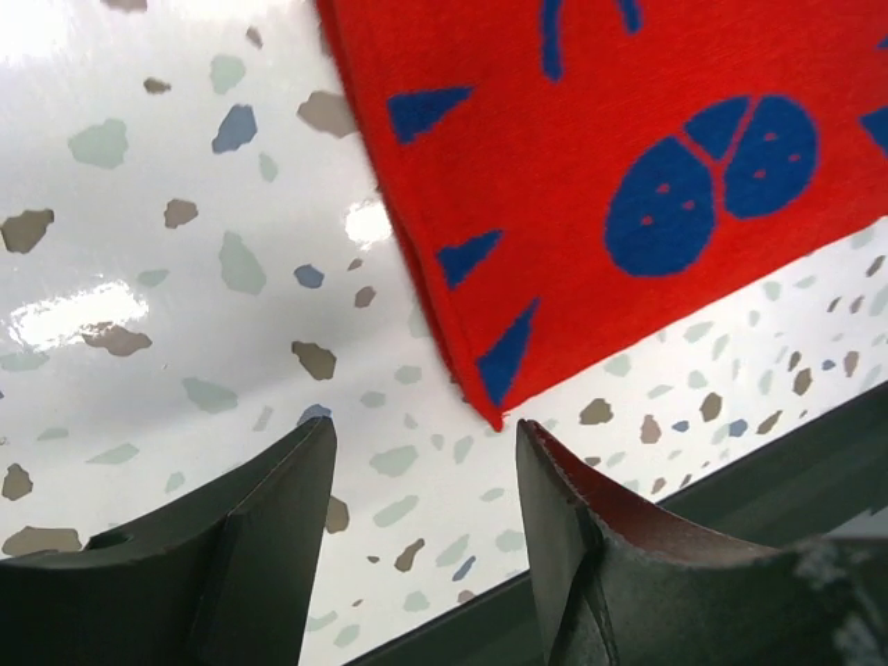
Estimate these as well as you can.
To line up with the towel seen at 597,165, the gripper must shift right.
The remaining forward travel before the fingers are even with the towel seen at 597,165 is 4in.
